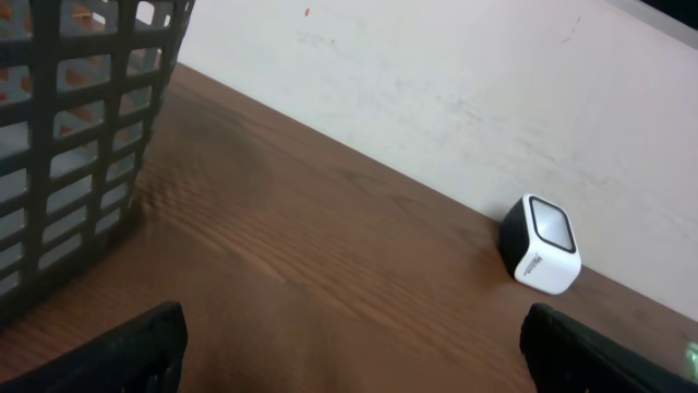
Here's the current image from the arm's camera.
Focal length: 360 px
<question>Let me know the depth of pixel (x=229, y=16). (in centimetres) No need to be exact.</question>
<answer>Pixel (x=229, y=16) sits about 54 centimetres away.</answer>
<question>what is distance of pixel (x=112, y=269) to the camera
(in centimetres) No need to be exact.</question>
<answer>I'd say 26 centimetres.</answer>
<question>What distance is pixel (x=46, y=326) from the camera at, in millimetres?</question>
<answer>Approximately 212 millimetres.</answer>
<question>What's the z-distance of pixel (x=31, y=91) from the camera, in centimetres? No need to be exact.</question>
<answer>Maybe 12 centimetres.</answer>
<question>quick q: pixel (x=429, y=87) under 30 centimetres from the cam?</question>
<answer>No</answer>
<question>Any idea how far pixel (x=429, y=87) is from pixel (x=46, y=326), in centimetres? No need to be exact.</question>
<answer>~51 centimetres</answer>
